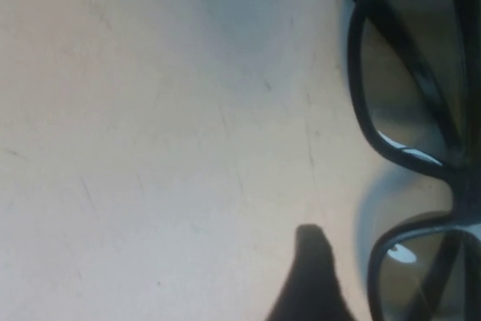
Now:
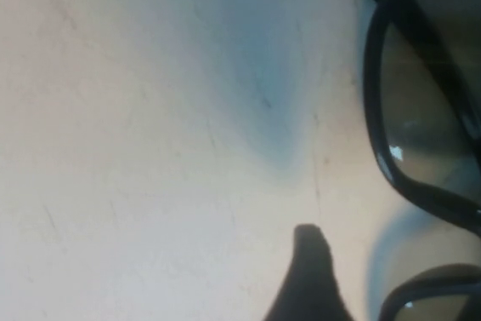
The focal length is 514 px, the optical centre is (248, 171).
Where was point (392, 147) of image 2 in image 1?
[371, 121]
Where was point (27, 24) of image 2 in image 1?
[70, 25]
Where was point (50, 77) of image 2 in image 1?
[88, 69]
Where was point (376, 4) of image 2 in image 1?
[355, 4]
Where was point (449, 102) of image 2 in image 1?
[415, 82]
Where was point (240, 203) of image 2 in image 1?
[247, 172]
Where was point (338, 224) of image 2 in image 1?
[329, 188]
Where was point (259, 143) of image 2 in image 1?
[262, 120]
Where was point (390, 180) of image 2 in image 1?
[373, 146]
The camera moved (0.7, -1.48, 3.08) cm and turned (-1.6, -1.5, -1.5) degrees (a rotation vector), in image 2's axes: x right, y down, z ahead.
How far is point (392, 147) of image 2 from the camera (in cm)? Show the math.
Same point in image 1: (371, 121)
Lens distortion: small
With the camera's turn undone = (371, 121) rotated by (1.6, 1.5, 1.5) degrees = (387, 110)
Shift in y = 110 - 147 = -37 px
Pixels from centre = 110 - 171 = -61 px
Depth = (focal length * move down - pixels from centre * move ahead) / shift = (514 * (-1.48) - (-61) * 3.08) / (-37) = (-760.72 - (-187.88)) / (-37) = -572.84 / (-37) = 15.5 cm
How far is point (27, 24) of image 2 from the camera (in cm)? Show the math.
Same point in image 1: (70, 25)
Lens distortion: small
With the camera's turn undone = (70, 25) rotated by (1.6, 1.5, 1.5) degrees = (88, 6)
Shift in x = 88 - 27 = 61 px
Pixels from centre = 88 - 248 = -160 px
Depth = (focal length * move right - pixels from centre * move ahead) / shift = (514 * 0.7 - (-160) * 3.08) / 61 = (359.8 - (-492.8)) / 61 = 852.6 / 61 = 14.0 cm
